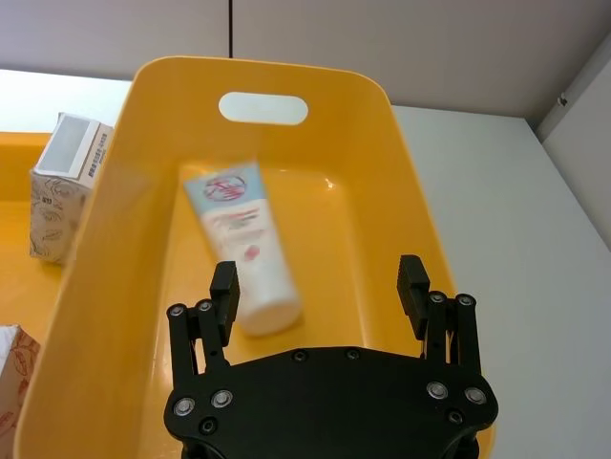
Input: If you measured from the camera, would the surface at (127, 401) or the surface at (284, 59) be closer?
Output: surface at (127, 401)
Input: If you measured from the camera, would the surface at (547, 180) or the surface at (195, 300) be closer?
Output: surface at (195, 300)
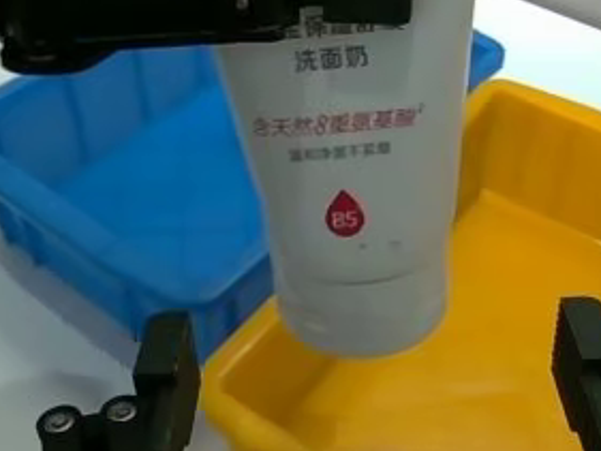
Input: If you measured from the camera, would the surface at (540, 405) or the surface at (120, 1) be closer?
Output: surface at (120, 1)
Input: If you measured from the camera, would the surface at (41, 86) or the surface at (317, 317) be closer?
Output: surface at (317, 317)
